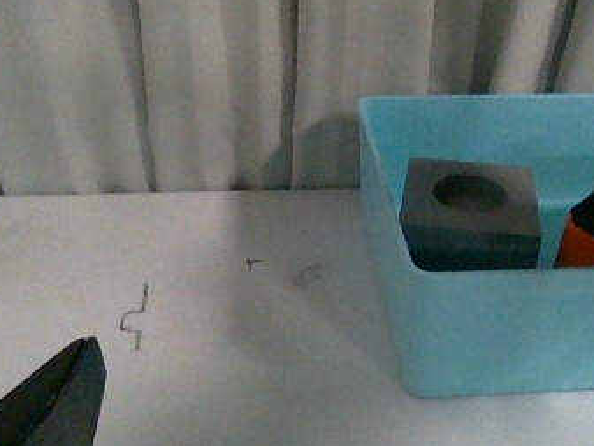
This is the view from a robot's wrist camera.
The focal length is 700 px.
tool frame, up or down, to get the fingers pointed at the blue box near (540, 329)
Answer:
Down.
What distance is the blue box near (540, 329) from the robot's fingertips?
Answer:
~316 mm.
